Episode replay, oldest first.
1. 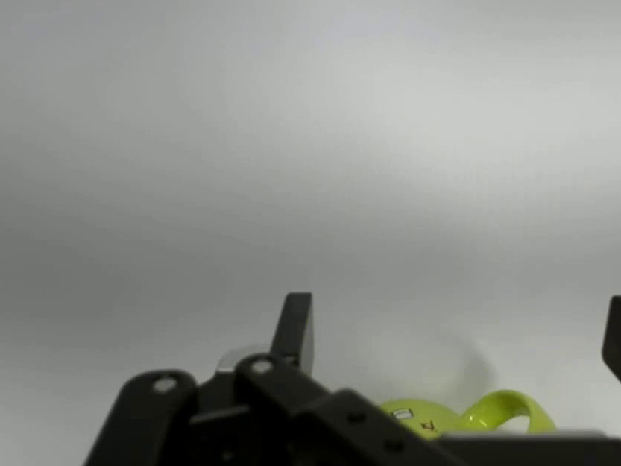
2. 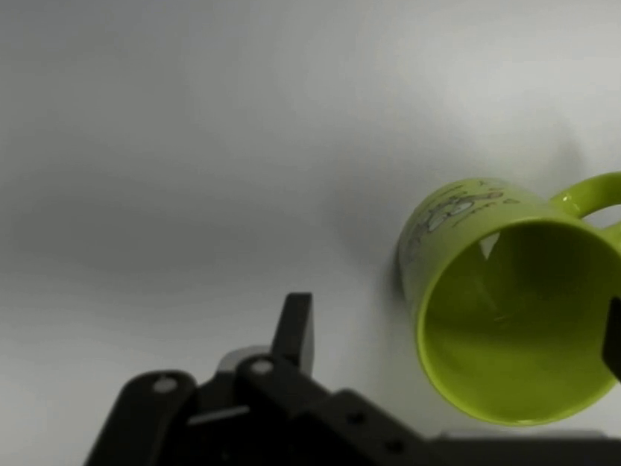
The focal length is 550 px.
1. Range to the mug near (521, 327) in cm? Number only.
26.5
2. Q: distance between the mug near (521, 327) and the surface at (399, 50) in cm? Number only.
15.0
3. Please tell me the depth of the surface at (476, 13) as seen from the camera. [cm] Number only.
25.9
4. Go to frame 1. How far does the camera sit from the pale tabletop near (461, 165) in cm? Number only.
28.7
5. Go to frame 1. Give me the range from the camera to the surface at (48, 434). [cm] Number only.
31.4
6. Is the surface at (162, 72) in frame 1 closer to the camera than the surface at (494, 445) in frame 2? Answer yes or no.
no
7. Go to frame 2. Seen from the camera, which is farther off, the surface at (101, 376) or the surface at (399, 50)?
surface at (101, 376)
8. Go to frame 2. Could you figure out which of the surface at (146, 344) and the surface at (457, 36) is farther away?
surface at (146, 344)
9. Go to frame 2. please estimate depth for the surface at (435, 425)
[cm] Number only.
31.5
